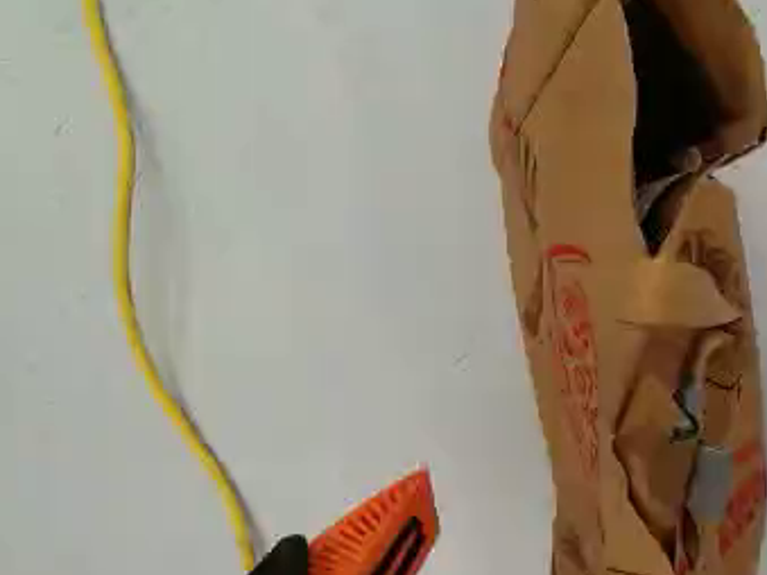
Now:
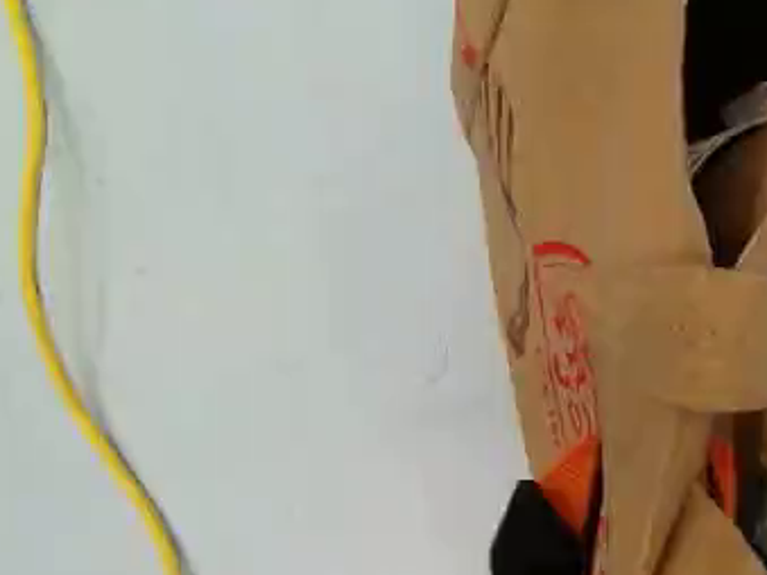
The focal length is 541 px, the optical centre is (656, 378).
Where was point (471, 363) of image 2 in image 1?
[495, 346]
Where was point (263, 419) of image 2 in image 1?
[321, 396]
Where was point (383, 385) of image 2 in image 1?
[422, 366]
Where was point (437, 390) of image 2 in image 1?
[467, 369]
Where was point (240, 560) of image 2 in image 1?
[300, 517]
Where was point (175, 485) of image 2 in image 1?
[244, 454]
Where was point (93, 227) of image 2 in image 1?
[177, 237]
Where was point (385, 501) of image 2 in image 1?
[423, 463]
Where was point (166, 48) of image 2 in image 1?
[240, 90]
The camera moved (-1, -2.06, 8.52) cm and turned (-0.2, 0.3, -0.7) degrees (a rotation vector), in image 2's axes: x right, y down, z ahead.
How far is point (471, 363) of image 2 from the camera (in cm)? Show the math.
In image 1: (495, 346)
Lens distortion: small
Without the rotation = (495, 346) rotated by (0.2, -0.3, 0.7) degrees = (492, 342)
Parallax in x = 492 − 471 = 21 px
Pixels from centre = 492 − 656 = -164 px
Depth = (focal length × move right − pixels from centre × move ahead) ÷ parallax = (541 × (-1) − (-164) × 8.52) ÷ 21 = (-541 − (-1397.28)) ÷ 21 = 856.28 ÷ 21 = 40.8 cm
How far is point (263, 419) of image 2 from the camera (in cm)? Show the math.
In image 1: (321, 396)
Lens distortion: small
Without the rotation = (321, 396) rotated by (0.2, -0.3, 0.7) degrees = (317, 390)
Parallax in x = 317 − 263 = 54 px
Pixels from centre = 317 − 656 = -339 px
Depth = (focal length × move right − pixels from centre × move ahead) ÷ parallax = (541 × (-1) − (-339) × 8.52) ÷ 54 = (-541 − (-2888.28)) ÷ 54 = 2347.28 ÷ 54 = 43.5 cm
